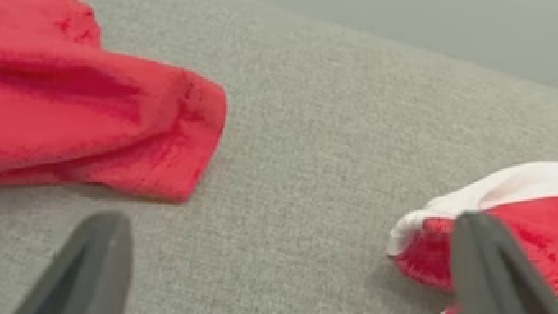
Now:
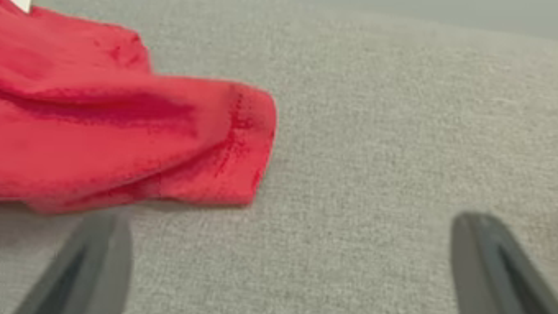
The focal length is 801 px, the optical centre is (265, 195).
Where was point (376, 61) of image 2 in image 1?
[339, 72]
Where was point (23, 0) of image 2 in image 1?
out of view
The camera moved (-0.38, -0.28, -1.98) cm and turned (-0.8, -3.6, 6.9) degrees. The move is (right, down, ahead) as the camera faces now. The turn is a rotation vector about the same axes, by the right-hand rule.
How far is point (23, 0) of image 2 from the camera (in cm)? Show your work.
Same point in image 1: out of view, so can't triangulate
Depth ≈ 35.5 cm
